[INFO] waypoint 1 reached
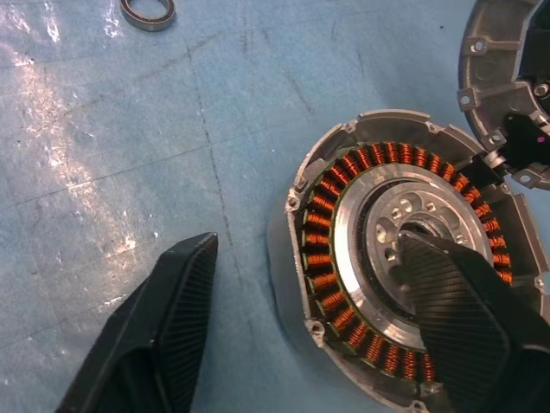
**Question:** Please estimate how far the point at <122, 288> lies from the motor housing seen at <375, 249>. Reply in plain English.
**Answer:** It comes to 7.7 cm.

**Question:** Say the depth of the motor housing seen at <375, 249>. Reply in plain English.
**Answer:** 10.4 cm, roughly.

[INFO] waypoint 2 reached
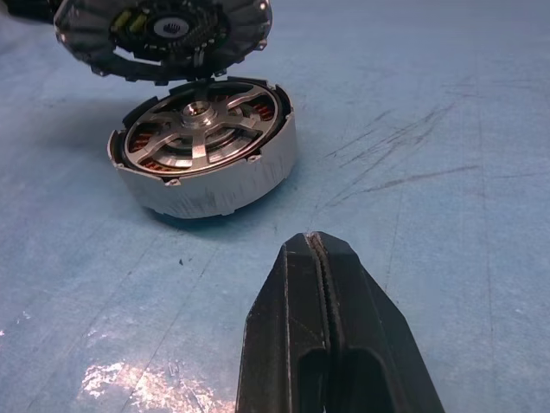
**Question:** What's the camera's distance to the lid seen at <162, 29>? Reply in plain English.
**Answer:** About 16.0 cm from the camera.

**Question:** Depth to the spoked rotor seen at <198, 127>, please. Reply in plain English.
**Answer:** Somewhere near 17.0 cm.

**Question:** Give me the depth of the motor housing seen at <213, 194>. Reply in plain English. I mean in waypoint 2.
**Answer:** It's roughly 15.2 cm from the lens.

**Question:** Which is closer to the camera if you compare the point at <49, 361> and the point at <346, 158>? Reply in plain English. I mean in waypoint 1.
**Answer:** The point at <49, 361> is closest.

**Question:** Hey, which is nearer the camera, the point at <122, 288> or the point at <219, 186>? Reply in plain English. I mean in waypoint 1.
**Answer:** Closer: the point at <122, 288>

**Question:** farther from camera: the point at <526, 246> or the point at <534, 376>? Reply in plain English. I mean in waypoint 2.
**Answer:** Probably the point at <526, 246>.

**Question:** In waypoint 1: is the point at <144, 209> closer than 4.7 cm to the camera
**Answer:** no

